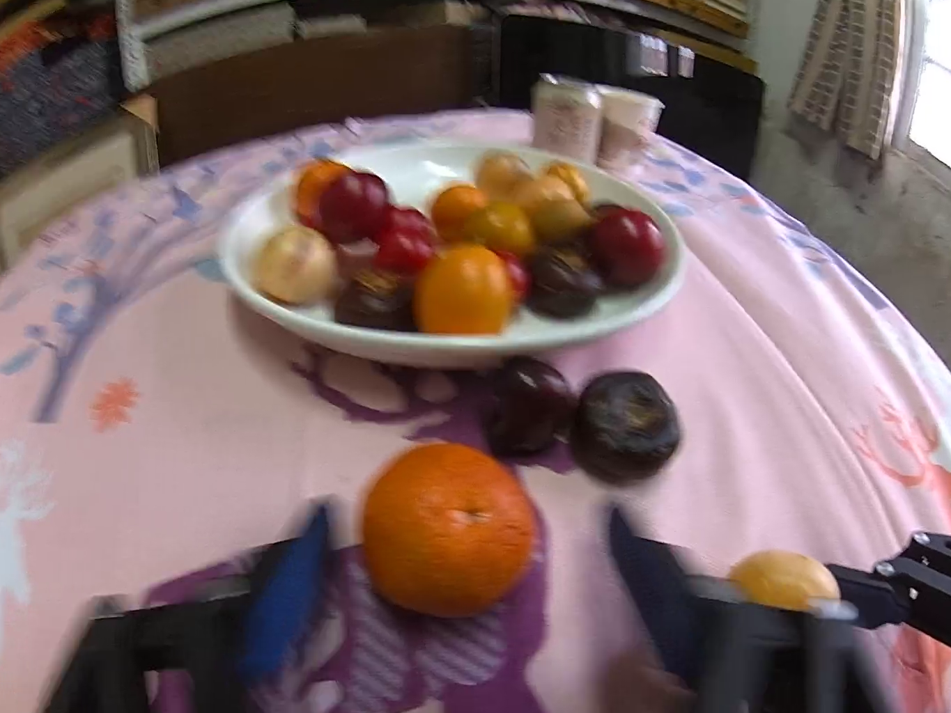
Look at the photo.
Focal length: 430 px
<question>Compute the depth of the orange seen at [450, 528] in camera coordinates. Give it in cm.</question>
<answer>9.8cm</answer>
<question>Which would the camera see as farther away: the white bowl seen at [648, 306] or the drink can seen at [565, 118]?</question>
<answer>The drink can</answer>
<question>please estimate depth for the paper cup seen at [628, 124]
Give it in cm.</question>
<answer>33.5cm</answer>
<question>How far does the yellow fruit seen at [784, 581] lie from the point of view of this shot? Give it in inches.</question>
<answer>3.4in</answer>
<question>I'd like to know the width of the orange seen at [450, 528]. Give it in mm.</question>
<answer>46mm</answer>
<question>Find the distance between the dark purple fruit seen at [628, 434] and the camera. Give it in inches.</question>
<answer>5.5in</answer>
